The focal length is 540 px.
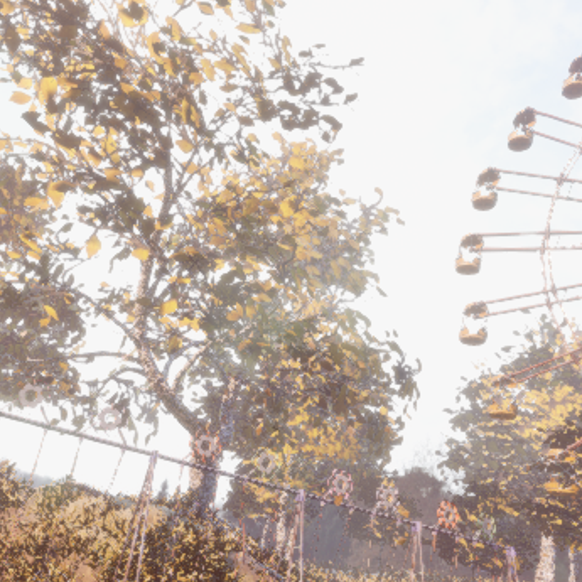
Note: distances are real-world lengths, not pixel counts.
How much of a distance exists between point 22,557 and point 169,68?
69.3 feet

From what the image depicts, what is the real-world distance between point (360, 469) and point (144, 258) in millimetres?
45132

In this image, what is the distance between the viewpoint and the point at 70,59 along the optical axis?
76.8 ft

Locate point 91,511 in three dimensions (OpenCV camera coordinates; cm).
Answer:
(-1019, 1128, 2495)

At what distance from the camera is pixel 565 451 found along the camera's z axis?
3394 centimetres

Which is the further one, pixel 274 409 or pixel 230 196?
pixel 274 409

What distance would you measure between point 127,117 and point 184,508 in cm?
2065

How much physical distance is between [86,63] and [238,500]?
1991 inches

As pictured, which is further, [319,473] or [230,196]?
[319,473]

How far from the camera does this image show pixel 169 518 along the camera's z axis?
73.8 feet

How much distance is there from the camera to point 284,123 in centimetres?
2503

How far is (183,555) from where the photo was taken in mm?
21899

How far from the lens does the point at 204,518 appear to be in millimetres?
31010

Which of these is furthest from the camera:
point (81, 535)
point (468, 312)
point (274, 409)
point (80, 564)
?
point (274, 409)

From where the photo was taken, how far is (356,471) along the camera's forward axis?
61.7m

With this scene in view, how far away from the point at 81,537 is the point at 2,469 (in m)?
10.2

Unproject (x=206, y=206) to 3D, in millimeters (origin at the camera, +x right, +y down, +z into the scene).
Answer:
(-4259, -3855, 26726)

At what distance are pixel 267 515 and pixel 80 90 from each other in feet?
170

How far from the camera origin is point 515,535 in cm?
4903

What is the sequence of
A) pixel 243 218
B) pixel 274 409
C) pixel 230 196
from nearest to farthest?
1. pixel 243 218
2. pixel 230 196
3. pixel 274 409

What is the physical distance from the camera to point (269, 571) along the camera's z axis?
26399 mm

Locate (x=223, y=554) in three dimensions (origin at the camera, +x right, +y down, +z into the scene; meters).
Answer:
(-3.32, 12.98, 24.62)

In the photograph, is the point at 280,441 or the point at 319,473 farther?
the point at 319,473
